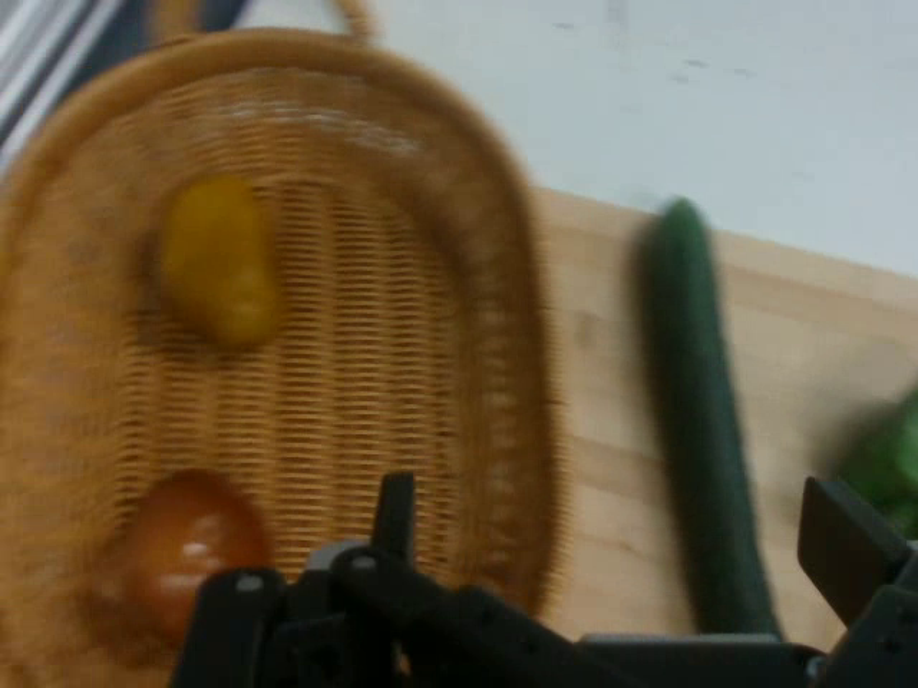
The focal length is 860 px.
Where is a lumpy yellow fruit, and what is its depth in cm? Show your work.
Position in the image: (218, 268)
Edge pixels: (203, 179), (231, 347)
Size in pixels = sqrt((231 - 203)^2 + (347 - 179)^2) = 170 px
True size: about 8.6 cm
Distance from the camera = focal length * true size / size in pixels = 860 * 8.6 / 170 = 43.5 cm
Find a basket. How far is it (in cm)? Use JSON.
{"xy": [406, 364], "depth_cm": 45.6}
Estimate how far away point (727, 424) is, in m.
0.433
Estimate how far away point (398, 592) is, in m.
0.124
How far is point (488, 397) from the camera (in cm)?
44.6
